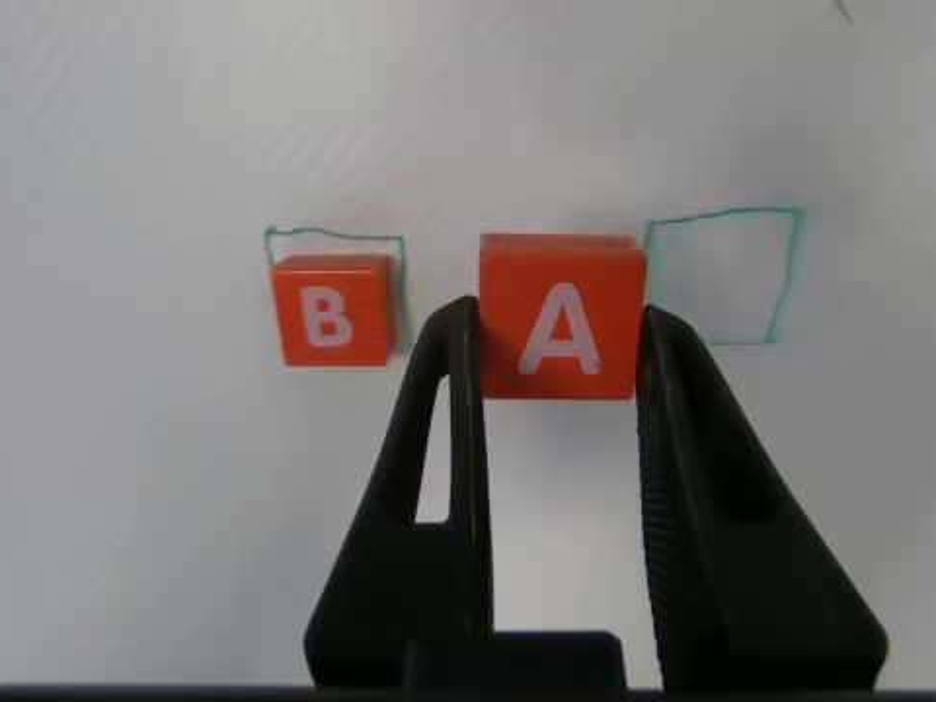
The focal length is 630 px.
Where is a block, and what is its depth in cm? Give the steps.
Position in the image: (560, 279)
Opposite edges: (480, 316), (640, 316)
Apparent size = 640 − 480 = 160 px
True size ≈ 3.0 cm
Depth = focal length × true size ÷ apparent size = 630 × 3.0 ÷ 160 = 11.8 cm
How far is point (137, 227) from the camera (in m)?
0.182
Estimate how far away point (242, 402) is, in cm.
20.3
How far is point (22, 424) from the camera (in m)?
0.209
